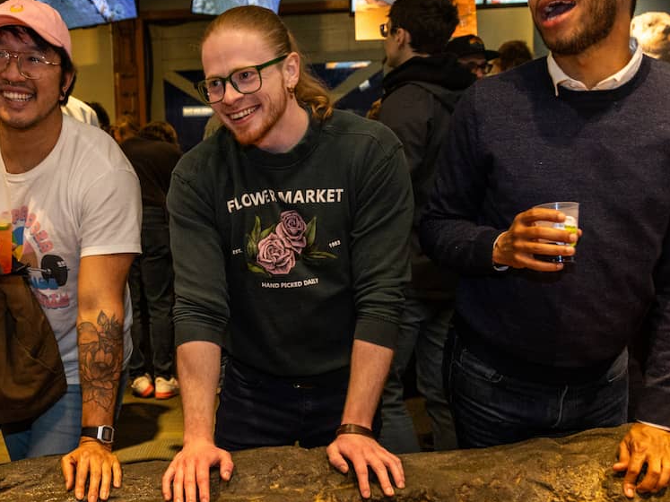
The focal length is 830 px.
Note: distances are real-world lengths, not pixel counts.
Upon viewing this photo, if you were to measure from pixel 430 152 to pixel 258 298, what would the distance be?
145 centimetres

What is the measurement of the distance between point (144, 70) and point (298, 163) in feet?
33.5

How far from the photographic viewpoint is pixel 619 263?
1.94 meters

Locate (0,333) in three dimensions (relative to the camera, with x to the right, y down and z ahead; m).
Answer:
(-0.91, 0.23, 2.22)

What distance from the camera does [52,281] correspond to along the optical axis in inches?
89.0

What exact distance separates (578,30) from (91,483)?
5.18 ft

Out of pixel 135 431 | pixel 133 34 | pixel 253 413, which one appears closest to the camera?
pixel 253 413

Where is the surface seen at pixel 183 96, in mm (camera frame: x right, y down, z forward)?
(-2198, -2238, 11992)

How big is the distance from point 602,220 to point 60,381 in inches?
57.8

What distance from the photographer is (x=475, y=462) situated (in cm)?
214

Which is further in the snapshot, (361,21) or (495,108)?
(361,21)

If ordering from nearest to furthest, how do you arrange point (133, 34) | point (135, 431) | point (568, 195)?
1. point (568, 195)
2. point (135, 431)
3. point (133, 34)

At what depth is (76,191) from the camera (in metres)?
2.21

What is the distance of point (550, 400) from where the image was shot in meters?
2.16

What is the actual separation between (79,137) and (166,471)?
3.11 feet

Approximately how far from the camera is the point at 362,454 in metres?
2.01

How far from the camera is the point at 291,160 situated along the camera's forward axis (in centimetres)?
211

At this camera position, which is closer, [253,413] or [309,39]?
[253,413]

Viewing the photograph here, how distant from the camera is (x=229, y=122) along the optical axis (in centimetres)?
203

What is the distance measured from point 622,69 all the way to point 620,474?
97 centimetres

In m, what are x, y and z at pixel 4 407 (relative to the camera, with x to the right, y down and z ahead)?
(-0.90, 0.42, 2.21)

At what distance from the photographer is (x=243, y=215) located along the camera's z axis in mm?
2127

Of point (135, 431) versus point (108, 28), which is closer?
point (135, 431)
